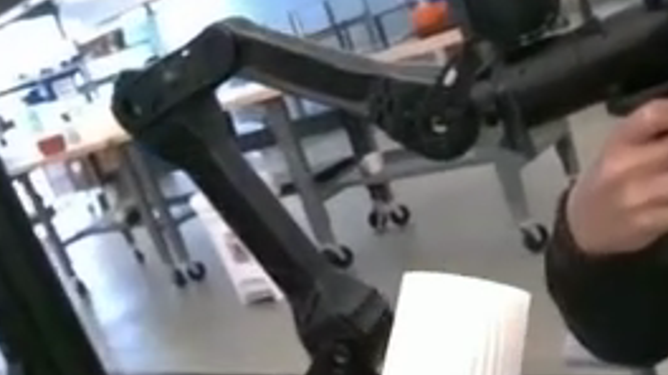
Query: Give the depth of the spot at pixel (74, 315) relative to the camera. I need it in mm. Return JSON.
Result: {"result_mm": 497}
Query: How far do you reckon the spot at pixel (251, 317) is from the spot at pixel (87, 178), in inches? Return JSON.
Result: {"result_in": 77.7}
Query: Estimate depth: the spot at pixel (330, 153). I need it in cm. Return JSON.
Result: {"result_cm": 425.6}
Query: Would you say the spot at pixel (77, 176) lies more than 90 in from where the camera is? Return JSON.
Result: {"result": true}
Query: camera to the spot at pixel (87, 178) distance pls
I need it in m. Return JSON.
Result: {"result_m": 5.420}
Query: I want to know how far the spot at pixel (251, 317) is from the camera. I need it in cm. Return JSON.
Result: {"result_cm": 400.8}
